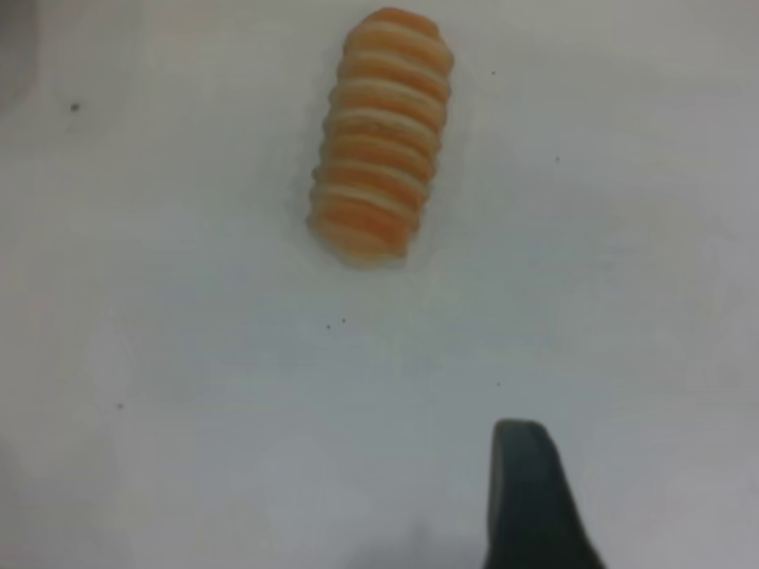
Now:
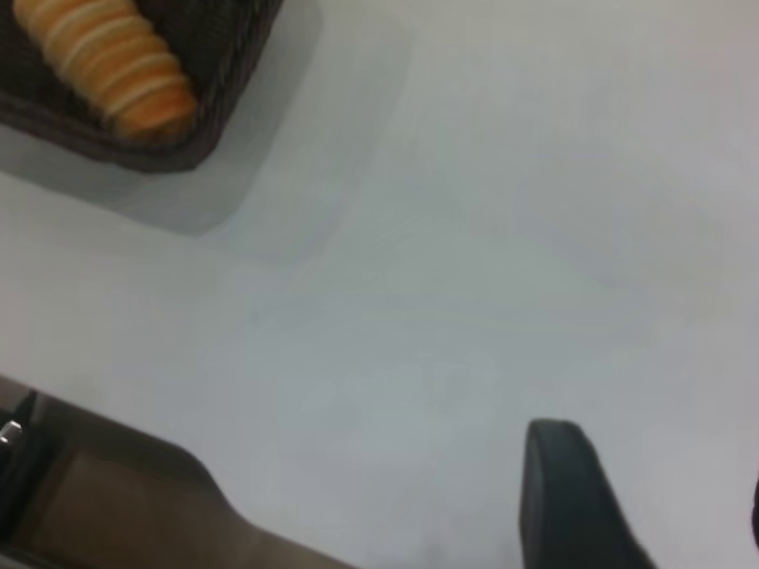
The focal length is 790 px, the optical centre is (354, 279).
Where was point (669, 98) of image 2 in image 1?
[562, 75]
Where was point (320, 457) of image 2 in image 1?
[224, 556]
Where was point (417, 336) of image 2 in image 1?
[320, 389]
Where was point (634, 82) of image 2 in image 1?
[522, 63]
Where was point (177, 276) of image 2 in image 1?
[21, 364]
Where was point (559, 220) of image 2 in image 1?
[462, 229]
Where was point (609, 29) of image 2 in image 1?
[486, 7]
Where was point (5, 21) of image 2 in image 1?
out of view
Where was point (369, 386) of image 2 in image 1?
[271, 458]
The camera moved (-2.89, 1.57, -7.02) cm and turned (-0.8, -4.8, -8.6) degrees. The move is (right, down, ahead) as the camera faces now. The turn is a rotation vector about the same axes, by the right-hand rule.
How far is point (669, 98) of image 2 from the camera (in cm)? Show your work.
Same point in image 1: (562, 75)
Lens distortion: small
Corrected for the turn = (562, 75) rotated by (0.8, 4.8, 8.6) degrees = (665, 97)
Shift in x = 665 - 669 = -4 px, too small to triangulate
Estimated depth ≈ 52.7 cm
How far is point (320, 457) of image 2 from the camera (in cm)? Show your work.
Same point in image 1: (224, 556)
Lens distortion: small
Corrected for the turn = (224, 556) rotated by (0.8, 4.8, 8.6) degrees = (253, 523)
Shift in x = 253 - 320 = -67 px
Pixels from centre = 253 - 354 = -101 px
Depth = (focal length * move right - pixels from centre * move ahead) / shift = (790 * (-2.89) - (-101) * (-7.02)) / (-67) = (-2283.1 - 709.02) / (-67) = -2992.12 / (-67) = 44.7 cm
